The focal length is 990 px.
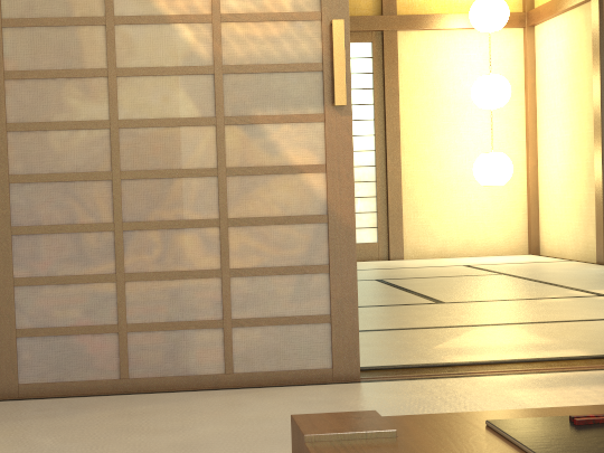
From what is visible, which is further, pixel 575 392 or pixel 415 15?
pixel 415 15

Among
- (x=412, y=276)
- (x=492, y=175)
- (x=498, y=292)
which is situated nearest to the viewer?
(x=498, y=292)

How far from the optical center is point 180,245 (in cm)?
350

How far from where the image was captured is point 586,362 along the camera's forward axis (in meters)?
3.89

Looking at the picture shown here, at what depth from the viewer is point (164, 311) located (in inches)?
138

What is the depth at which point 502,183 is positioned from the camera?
9295 mm

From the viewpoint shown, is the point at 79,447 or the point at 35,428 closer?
the point at 79,447

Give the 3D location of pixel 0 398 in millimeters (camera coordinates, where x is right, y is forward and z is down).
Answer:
(-1054, 3403, 603)

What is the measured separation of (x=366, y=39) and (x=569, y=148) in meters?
2.17

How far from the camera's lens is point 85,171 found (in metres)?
3.44

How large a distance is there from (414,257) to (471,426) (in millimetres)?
8439

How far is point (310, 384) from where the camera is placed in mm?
3539

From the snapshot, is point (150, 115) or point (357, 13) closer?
point (150, 115)

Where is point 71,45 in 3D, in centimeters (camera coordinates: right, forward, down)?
(-81, 343, -63)

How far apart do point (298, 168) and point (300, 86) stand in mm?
291

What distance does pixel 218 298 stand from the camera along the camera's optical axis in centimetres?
353

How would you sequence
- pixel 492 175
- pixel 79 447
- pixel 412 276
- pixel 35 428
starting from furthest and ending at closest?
pixel 492 175, pixel 412 276, pixel 35 428, pixel 79 447

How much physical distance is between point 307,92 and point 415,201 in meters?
6.35

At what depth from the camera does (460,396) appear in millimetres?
3273

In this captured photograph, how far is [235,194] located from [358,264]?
19.1 feet

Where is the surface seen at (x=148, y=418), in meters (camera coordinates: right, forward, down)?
(-0.48, 3.04, 0.60)

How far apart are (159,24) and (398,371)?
5.14 feet

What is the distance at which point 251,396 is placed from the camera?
3.35m
